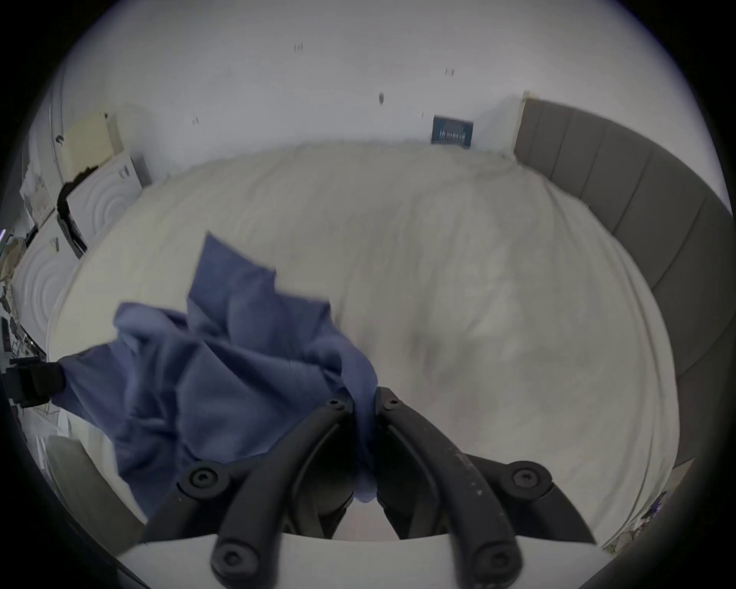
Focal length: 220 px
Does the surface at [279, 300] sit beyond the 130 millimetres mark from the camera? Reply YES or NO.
YES
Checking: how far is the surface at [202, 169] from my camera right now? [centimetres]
about 67.6 centimetres
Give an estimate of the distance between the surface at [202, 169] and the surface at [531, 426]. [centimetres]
about 123.3 centimetres
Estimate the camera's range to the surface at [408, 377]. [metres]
about 0.175 metres
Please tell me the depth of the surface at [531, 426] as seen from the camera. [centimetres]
about 13.5 centimetres
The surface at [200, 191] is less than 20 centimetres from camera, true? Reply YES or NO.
NO
